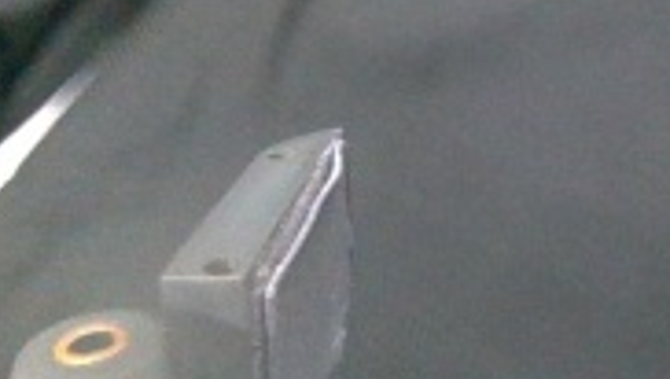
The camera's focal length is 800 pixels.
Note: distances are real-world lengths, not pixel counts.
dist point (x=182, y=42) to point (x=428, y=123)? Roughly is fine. Just about 6 centimetres.
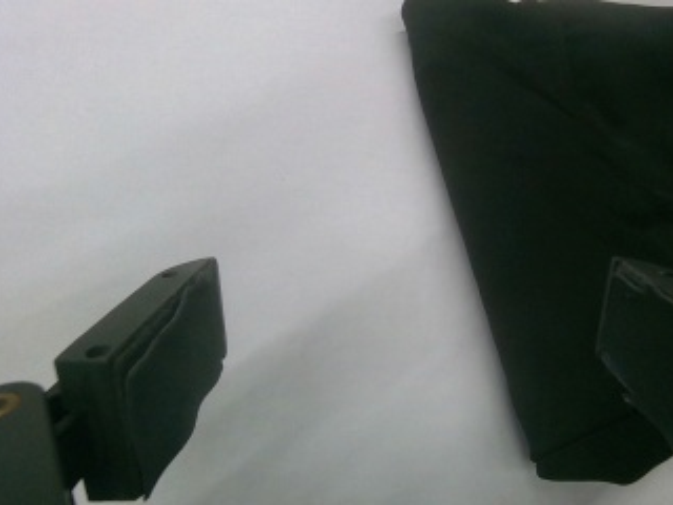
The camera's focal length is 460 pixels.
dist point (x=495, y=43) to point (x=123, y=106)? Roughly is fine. Just about 15 centimetres.
